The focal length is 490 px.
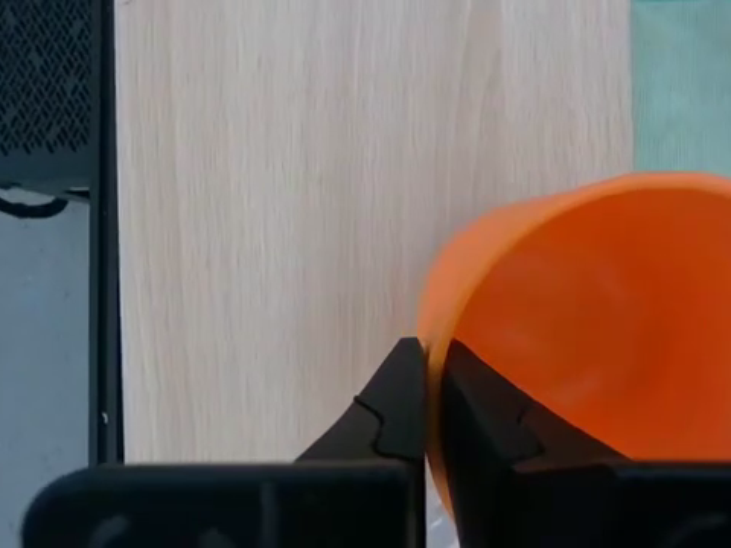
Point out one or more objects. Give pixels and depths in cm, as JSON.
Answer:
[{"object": "shelf", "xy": [259, 229], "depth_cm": 18.6}]

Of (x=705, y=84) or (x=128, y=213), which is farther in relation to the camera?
(x=705, y=84)

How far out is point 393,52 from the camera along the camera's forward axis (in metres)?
0.182

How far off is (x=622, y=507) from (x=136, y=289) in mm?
188

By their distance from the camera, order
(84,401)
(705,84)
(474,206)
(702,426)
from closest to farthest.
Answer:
1. (702,426)
2. (474,206)
3. (705,84)
4. (84,401)

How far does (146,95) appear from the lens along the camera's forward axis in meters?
0.192

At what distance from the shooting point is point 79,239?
3.958 ft

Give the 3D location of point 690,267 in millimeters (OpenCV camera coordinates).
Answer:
(80, -2, 118)

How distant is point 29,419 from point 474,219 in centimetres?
140.3

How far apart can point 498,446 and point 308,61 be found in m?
0.165

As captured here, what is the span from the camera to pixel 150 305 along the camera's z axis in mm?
190

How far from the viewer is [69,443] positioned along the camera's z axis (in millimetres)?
1214

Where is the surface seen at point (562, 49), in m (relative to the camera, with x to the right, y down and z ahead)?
(0.072, -0.081, 0.176)

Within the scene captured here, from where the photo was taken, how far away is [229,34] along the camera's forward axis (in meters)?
0.189

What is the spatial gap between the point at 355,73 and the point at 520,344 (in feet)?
0.374

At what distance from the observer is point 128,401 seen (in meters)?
0.190

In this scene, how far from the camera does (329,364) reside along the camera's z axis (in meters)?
0.183

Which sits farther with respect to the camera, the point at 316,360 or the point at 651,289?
the point at 316,360
